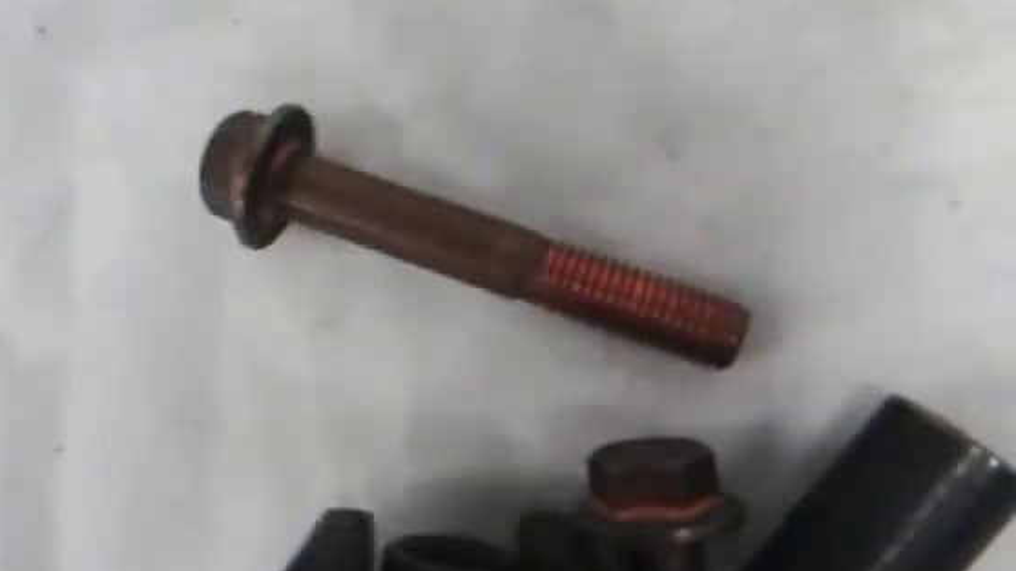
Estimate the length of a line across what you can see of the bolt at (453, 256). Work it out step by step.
True size ≈ 6.2 cm
Endpoints: (206, 146), (629, 336)
Apparent size = √((629 - 206)² + (336 - 146)²) = 464 px
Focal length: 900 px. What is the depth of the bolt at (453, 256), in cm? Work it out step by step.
Distance from the camera = focal length × true size / apparent size = 900 × 6.2 / 464 = 12.0 cm
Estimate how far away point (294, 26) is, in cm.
13.4
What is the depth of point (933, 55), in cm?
11.2
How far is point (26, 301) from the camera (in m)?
0.147
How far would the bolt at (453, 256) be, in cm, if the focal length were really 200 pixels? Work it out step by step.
Distance from the camera = focal length × true size / apparent size = 200 × 6.2 / 464 = 2.7 cm
